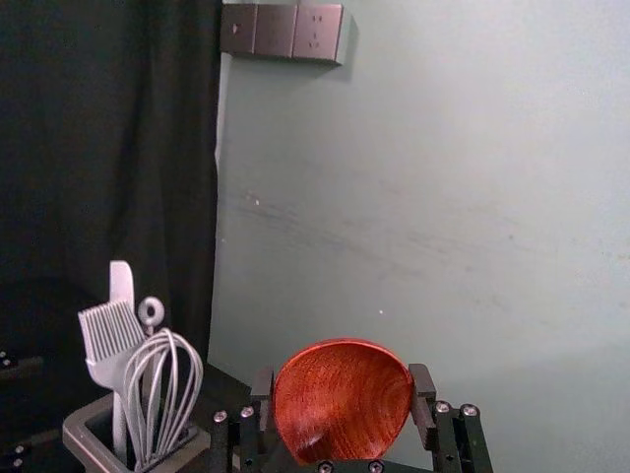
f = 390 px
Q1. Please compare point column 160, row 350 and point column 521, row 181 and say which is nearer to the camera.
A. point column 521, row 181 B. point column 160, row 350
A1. B. point column 160, row 350

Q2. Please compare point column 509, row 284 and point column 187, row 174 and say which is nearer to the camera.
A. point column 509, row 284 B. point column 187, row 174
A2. A. point column 509, row 284

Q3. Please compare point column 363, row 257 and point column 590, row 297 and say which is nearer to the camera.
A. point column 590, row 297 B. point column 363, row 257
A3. A. point column 590, row 297

